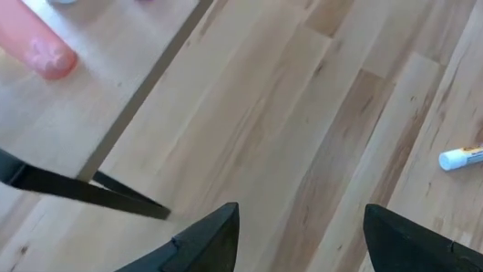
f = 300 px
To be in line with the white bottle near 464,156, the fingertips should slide 17 centimetres to the right.
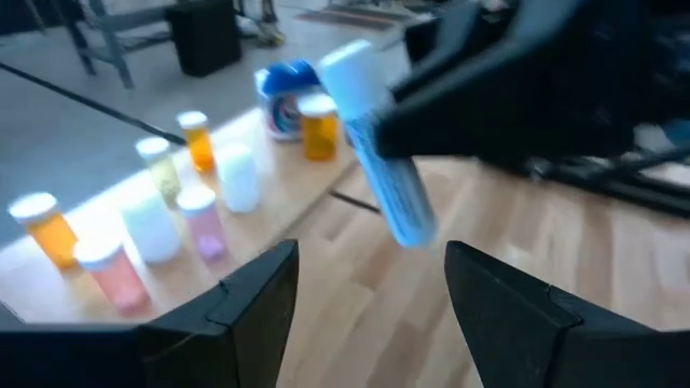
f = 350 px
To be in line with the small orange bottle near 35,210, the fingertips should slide 24 centimetres to the left.
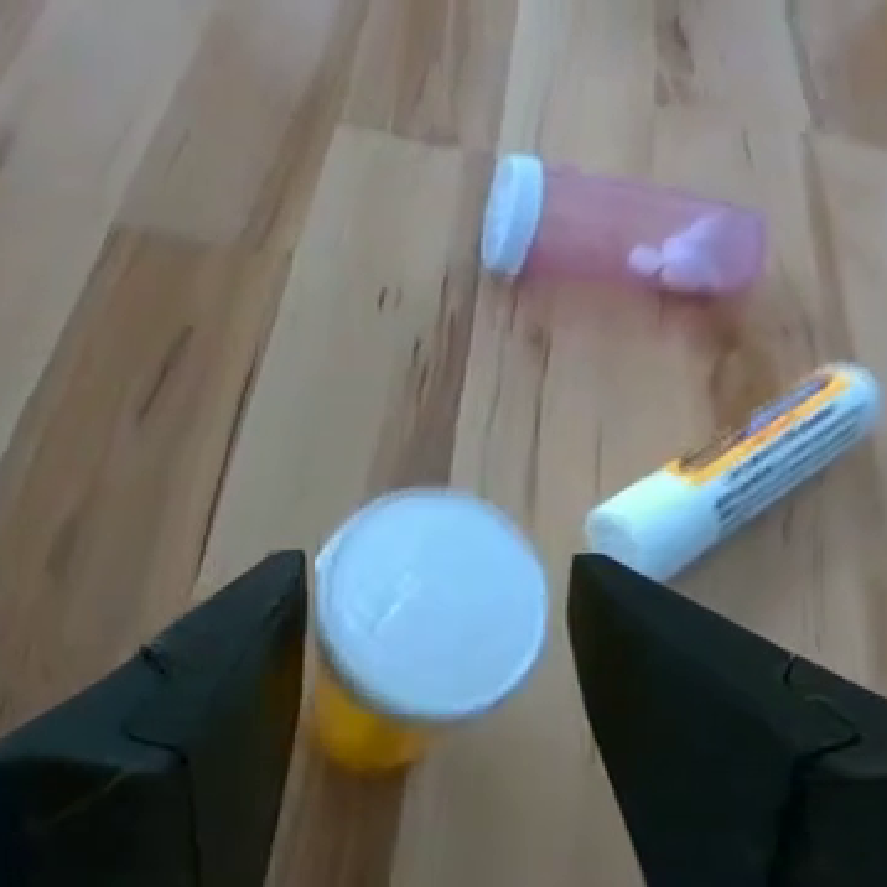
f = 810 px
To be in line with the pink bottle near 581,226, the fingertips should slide 4 centimetres to the right.
